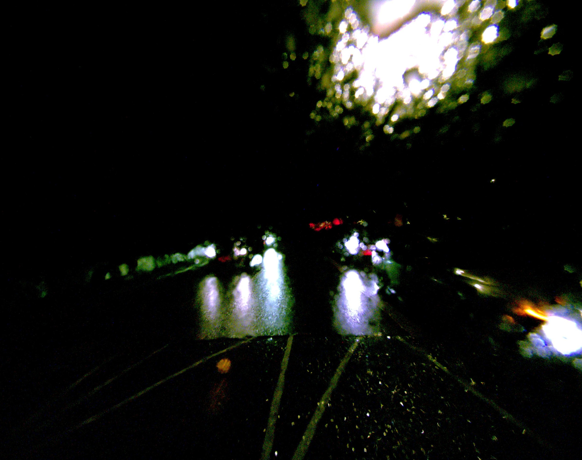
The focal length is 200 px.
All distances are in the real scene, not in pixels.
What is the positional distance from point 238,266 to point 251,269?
878 mm

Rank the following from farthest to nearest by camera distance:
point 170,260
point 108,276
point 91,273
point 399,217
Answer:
point 399,217
point 170,260
point 108,276
point 91,273

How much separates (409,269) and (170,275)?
8052mm

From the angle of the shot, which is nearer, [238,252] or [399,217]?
[238,252]

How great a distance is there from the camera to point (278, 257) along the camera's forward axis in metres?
12.8

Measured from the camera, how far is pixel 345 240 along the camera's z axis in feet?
32.0

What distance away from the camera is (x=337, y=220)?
102 feet

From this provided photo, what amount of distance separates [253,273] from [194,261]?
4.35 meters

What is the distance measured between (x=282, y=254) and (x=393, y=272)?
35.0 ft

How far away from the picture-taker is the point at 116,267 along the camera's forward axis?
6.74 meters

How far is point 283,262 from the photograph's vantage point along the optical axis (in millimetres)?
10976

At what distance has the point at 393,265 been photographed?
4.49m

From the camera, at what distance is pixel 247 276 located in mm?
7838

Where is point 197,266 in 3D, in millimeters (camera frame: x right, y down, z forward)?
(-4539, 1653, 9832)

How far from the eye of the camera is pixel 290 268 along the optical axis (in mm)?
9251

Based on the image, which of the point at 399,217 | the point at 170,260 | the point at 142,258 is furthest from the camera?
the point at 399,217

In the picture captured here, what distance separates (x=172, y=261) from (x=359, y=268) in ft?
27.8

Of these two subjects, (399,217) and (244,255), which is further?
(399,217)

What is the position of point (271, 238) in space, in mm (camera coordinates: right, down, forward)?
(-2052, 643, 19862)

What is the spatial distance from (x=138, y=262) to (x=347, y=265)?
27.5 ft

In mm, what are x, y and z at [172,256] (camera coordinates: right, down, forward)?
(-5679, 1161, 9725)

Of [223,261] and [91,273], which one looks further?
[223,261]

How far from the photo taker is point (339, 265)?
9313 mm
